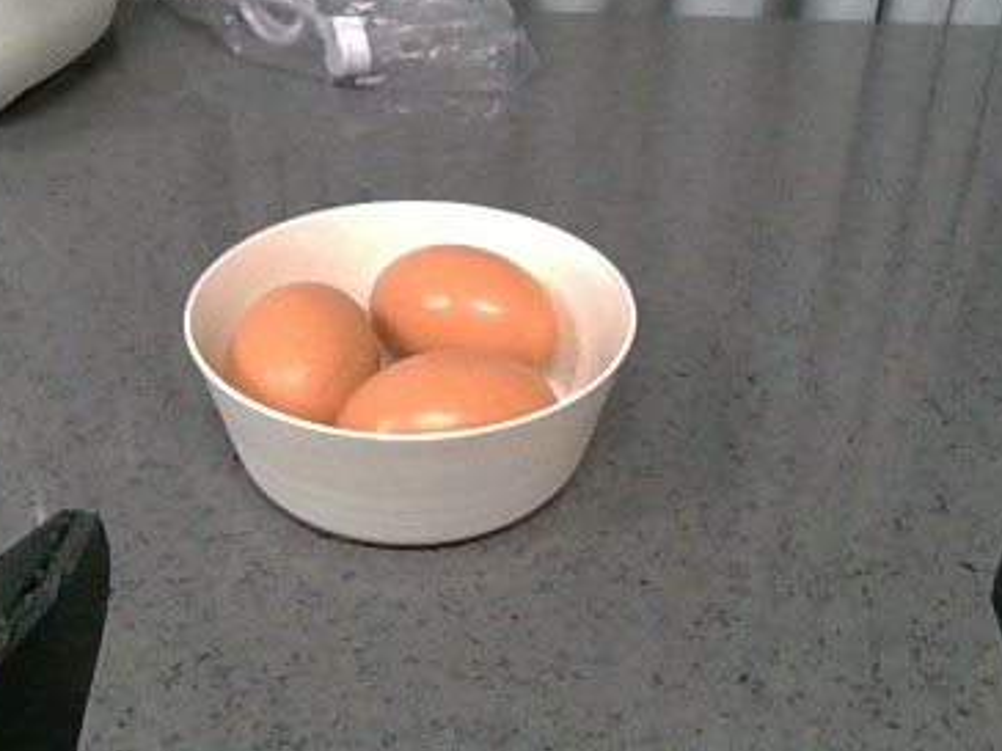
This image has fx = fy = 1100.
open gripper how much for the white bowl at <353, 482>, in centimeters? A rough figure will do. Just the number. 11
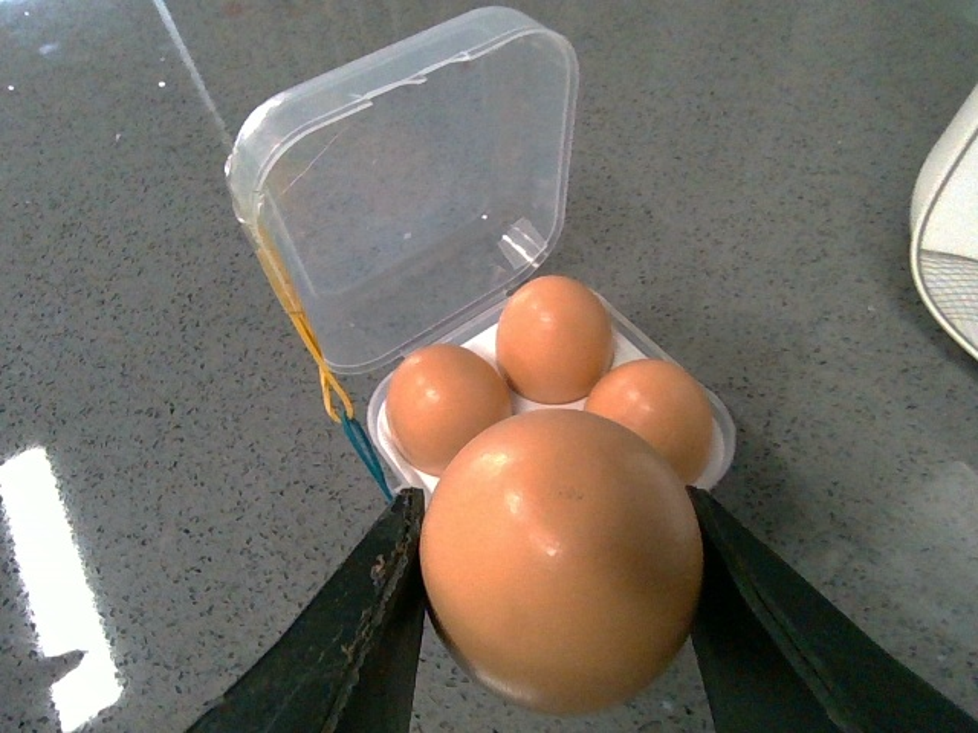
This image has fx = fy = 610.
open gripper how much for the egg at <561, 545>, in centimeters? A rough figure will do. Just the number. 4
